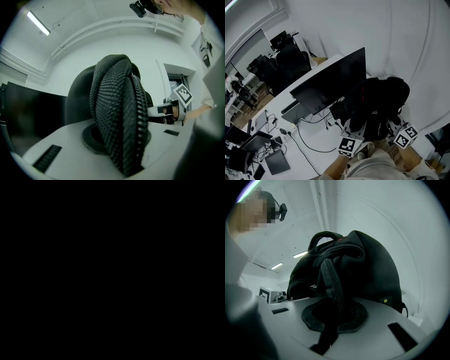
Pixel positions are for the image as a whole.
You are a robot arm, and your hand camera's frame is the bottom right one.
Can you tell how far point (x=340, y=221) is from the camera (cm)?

Approximately 100.1 centimeters.

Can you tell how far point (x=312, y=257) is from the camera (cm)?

Approximately 13.3 centimeters.

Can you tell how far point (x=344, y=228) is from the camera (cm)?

Approximately 100.4 centimeters.

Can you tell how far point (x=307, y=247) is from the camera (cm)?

Approximately 262.7 centimeters.

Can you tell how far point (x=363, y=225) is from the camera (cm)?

Approximately 47.8 centimeters.

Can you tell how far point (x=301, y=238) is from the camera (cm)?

Approximately 194.1 centimeters.

